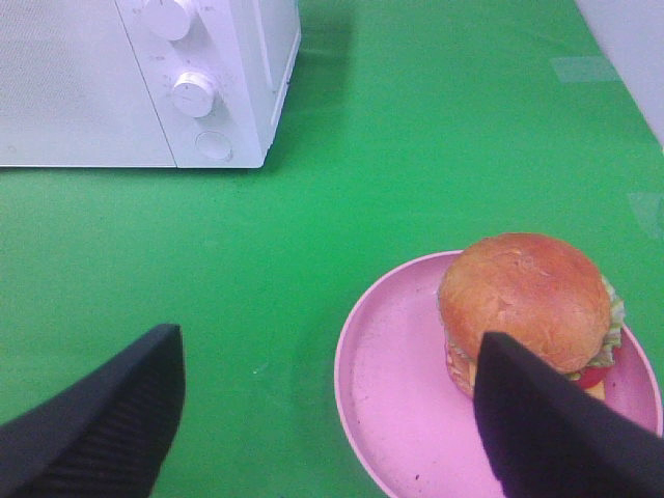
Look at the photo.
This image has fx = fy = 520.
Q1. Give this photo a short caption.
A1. Burger on a pink plate

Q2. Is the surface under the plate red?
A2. No, it's green.

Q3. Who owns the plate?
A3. Can't tell from the photo.

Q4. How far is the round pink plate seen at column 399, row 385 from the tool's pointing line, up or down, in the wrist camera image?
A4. down by 0.163 meters

